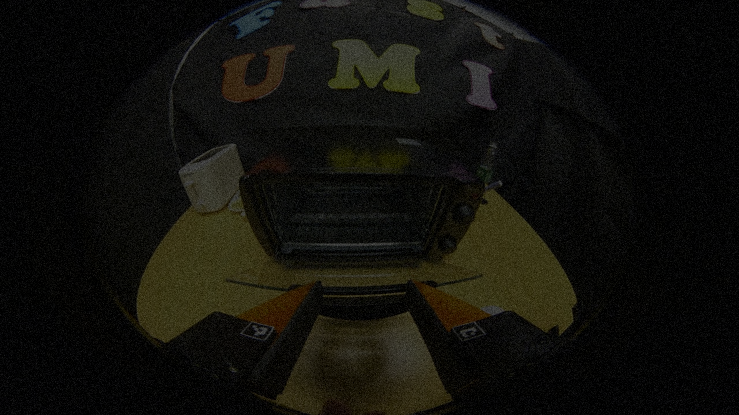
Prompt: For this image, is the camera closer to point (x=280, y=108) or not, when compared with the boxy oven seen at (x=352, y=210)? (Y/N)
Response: N

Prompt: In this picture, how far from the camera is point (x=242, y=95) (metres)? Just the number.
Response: 0.415

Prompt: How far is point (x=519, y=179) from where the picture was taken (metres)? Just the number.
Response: 0.717

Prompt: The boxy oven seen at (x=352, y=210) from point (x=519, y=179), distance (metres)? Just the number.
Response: 0.929

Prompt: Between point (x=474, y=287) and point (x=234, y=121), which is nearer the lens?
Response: point (x=474, y=287)

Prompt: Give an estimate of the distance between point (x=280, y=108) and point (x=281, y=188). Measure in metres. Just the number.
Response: 0.469

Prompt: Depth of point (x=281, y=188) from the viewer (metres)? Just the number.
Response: 0.272

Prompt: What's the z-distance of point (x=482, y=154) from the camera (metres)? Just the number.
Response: 0.685

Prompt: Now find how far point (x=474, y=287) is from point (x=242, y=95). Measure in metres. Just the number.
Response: 0.922

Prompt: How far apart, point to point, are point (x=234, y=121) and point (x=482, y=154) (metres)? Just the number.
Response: 1.044

